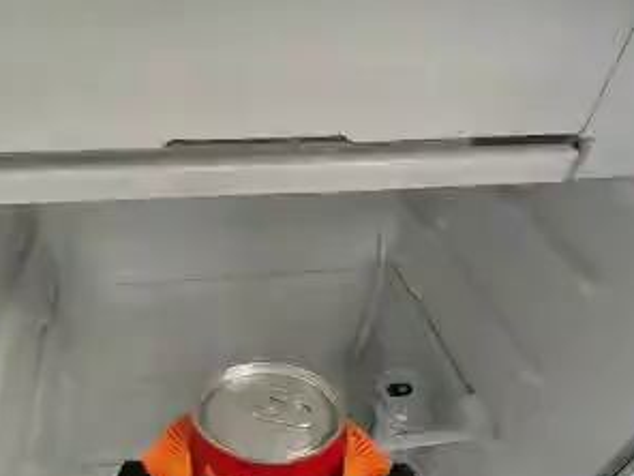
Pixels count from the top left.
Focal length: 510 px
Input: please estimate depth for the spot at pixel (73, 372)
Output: Looks like 542 mm.
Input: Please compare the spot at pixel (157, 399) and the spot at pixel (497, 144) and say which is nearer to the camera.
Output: It's the spot at pixel (497, 144).
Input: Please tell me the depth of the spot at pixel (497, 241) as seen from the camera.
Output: I'd say 425 mm.
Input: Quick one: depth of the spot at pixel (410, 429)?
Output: The spot at pixel (410, 429) sits about 461 mm away.
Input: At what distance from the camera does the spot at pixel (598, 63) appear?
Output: 258 mm, roughly.
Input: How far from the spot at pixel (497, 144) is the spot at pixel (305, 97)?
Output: They're about 108 mm apart.
